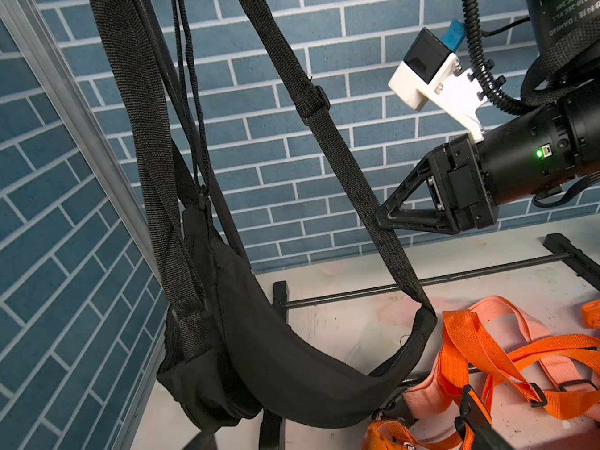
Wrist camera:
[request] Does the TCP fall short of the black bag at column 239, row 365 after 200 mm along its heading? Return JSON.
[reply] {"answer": false}
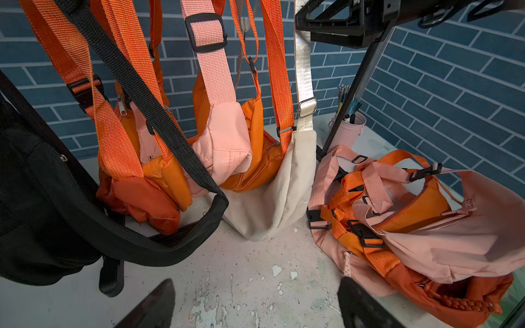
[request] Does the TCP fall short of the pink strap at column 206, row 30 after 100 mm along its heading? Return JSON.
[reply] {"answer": true}
